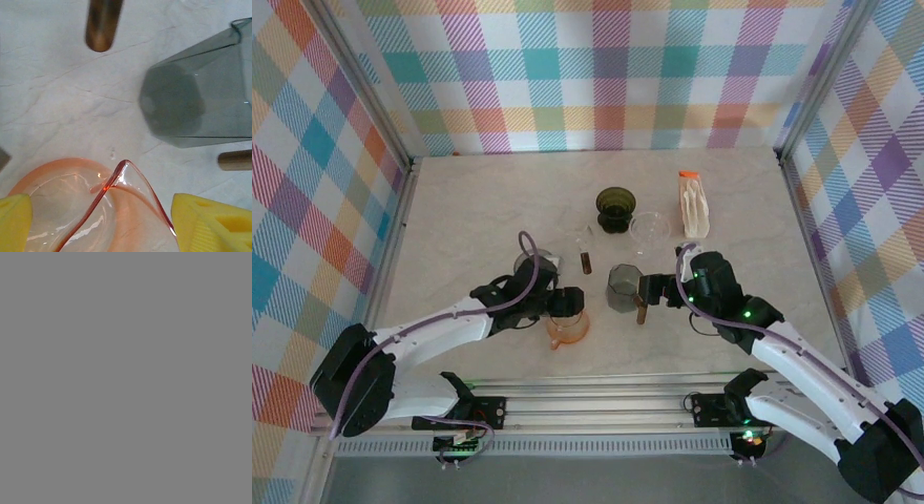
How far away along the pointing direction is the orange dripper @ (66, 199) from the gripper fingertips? Looks like 5.4 centimeters.
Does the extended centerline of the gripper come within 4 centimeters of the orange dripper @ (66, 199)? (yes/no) no
